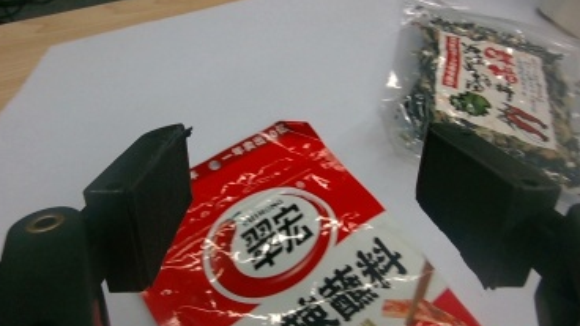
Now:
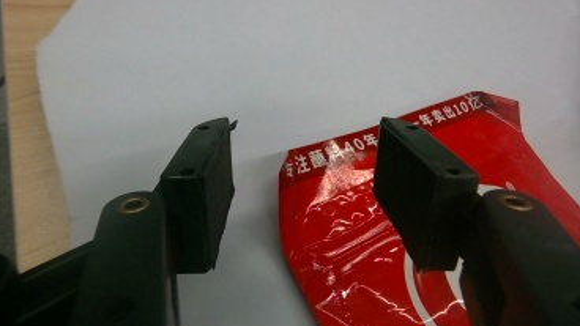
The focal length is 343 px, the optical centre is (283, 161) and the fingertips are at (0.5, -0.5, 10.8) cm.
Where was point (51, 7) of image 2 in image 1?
out of view
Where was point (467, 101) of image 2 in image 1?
[275, 129]
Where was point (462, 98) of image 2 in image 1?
[272, 127]
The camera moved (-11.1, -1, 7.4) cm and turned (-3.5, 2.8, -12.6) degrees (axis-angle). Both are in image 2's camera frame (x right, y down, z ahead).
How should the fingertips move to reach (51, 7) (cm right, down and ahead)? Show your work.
Match in image 1: out of view, so can't triangulate
Depth: about 17.1 cm
Right of the camera: about -11.7 cm
Down from the camera: about -7.8 cm
From the fingertips = (right, down, depth) - fingertips = (-11.7, -7.8, 17.1) - (0.5, -0.5, 10.8) = (-12.2, -7.3, 6.3) cm
Between the fingers? no
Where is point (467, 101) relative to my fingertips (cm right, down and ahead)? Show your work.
Match in image 1: (275, 129)
Lens distortion: small
With the camera's turn undone = (275, 129) rotated by (3.5, -2.8, 12.6) degrees = (268, 105)
Parallax in x = 268 - 467 = -199 px
Pixels from centre = 268 - 283 = -15 px
Depth = (focal length * move right - pixels from centre * move ahead) / parallax = (343 * (-11.1) - (-15) * 7.4) / (-199) = (-3807.3 - (-111)) / (-199) = -3696.3 / (-199) = 18.6 cm
Right of the camera = (x - centre x) * depth / focal length = (467 - 283) * 18.6 / 343 = 10.0 cm
Down from the camera = (y - centre y) * depth / focal length = (101 - 161) * 18.6 / 343 = -3.3 cm
From the fingertips = (right, down, depth) - fingertips = (10.0, -3.3, 18.6) - (0.5, -0.5, 10.8) = (9.5, -2.8, 7.8) cm
Between the fingers? no
